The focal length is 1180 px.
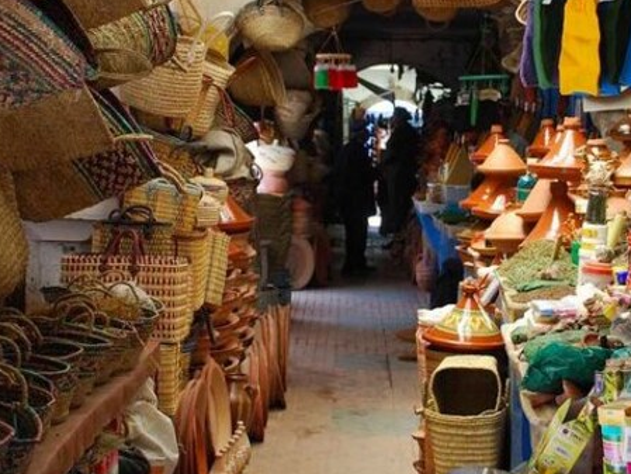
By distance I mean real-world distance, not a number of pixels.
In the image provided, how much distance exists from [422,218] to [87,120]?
7.47 m

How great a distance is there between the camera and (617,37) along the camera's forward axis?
4128mm

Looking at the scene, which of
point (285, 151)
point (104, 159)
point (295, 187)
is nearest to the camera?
point (104, 159)

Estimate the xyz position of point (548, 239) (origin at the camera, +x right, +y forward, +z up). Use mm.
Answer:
(1140, 5722, -15)

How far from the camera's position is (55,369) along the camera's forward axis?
3.11 m

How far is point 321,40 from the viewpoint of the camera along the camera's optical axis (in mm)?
12377

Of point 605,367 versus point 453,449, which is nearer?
point 605,367

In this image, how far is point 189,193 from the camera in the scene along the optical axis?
5500mm

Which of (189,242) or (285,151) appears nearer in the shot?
(189,242)

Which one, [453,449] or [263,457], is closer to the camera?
[453,449]

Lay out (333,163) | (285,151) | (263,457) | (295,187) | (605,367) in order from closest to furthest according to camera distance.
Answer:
(605,367) → (263,457) → (285,151) → (295,187) → (333,163)

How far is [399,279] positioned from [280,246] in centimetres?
439

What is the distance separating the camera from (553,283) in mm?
5021

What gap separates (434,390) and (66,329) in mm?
2070

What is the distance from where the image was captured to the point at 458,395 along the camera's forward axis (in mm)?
5165

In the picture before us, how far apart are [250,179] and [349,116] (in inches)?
488

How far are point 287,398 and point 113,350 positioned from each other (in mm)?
4588

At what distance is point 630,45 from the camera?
13.4ft

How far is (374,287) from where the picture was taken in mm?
13726

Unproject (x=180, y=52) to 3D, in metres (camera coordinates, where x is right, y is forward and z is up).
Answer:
(-0.63, 5.54, 0.86)

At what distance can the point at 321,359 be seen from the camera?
30.6 ft

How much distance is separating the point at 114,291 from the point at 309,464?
2693 mm

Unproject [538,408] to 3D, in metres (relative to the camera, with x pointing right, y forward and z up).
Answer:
(0.67, 3.54, -0.52)
